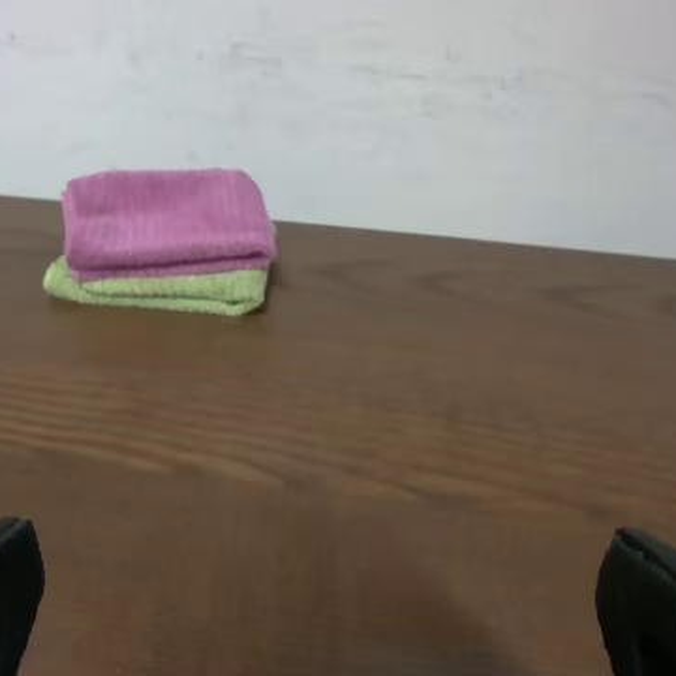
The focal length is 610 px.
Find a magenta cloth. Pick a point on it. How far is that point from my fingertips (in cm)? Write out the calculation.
Where the fingertips would meet: pixel (309, 554), depth ≈ 9.5 cm
Magenta cloth: pixel (158, 224), depth ≈ 46.5 cm
Ahead = object depth − fingertip depth = 46.5 − 9.5 = 37.0 cm
Right of the fingertips ≈ -11.9 cm
Down from the fingertips ≈ -12.1 cm
Straight-line distance = √(ahead² + right² + down²) = √(37.0² + (-11.9)² + (-12.1)²) = 40.7 cm
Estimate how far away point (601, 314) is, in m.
0.50
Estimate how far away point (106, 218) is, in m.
0.47
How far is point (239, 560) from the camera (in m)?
0.28
